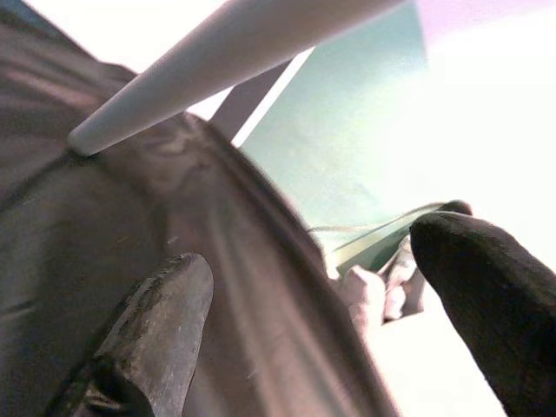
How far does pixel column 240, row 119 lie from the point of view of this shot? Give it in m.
0.627 m
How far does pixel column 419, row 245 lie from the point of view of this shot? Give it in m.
0.099 m
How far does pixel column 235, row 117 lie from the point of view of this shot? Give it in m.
0.625 m
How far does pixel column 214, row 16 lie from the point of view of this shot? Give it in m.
0.108 m
